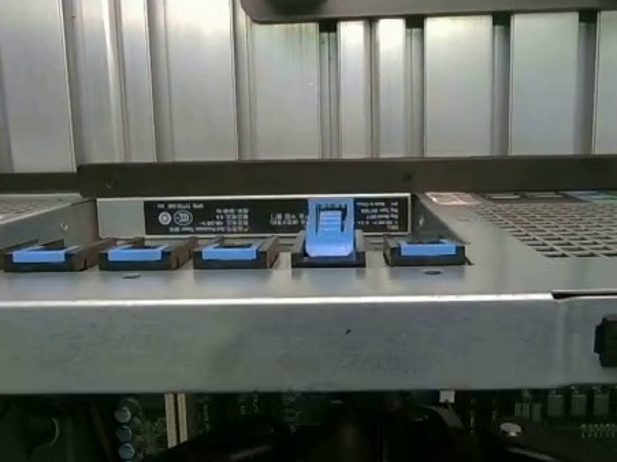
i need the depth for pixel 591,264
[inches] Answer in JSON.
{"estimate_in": 4.2}
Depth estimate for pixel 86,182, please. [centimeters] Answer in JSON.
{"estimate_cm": 25.3}
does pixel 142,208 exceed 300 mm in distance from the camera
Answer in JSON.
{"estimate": false}
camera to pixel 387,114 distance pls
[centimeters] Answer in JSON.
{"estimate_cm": 24.9}
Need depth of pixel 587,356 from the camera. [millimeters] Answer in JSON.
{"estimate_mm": 90}
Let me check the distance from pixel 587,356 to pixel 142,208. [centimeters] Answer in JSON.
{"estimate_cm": 20.5}
